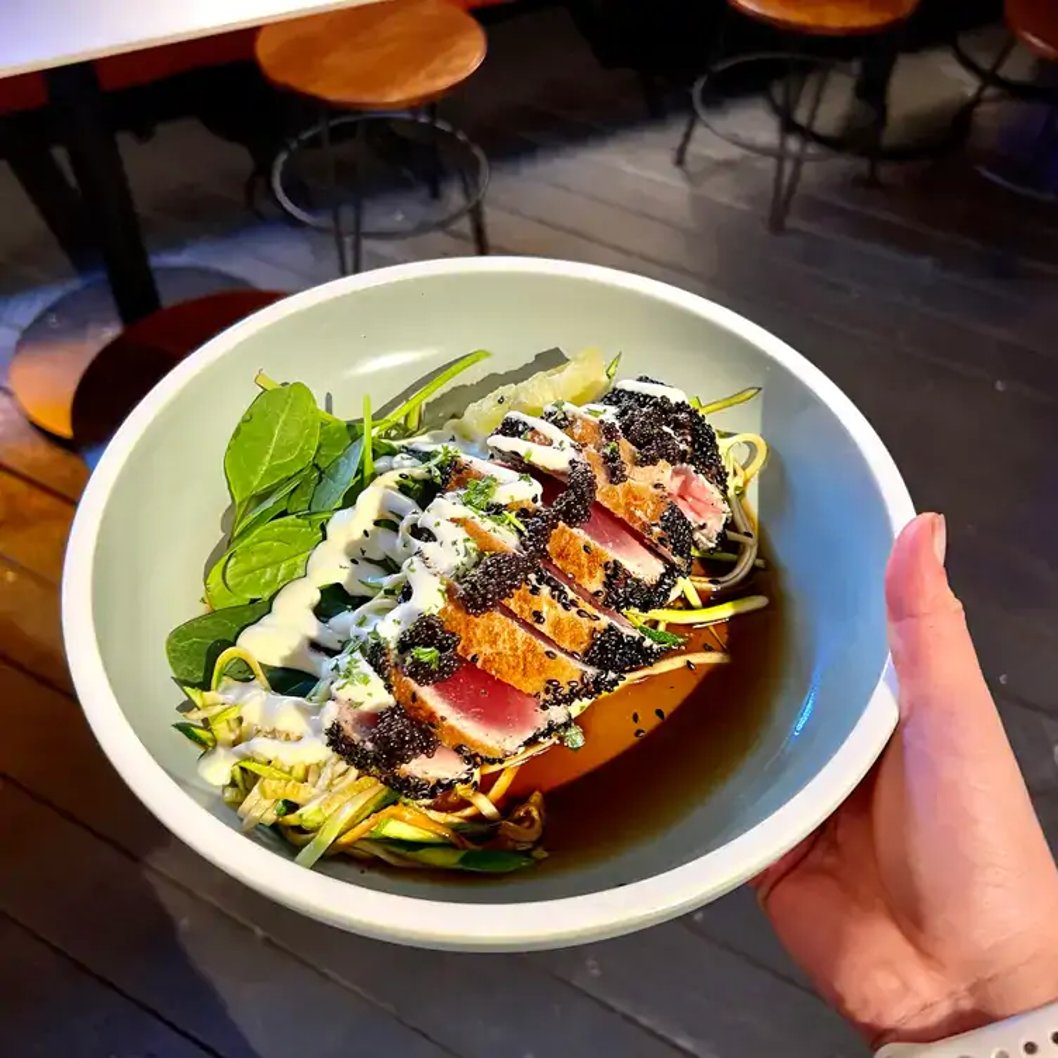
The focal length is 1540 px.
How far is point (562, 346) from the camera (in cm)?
48.4
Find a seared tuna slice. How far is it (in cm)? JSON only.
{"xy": [615, 480], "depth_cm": 43.5}
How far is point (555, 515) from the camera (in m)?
0.419
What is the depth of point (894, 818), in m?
0.445
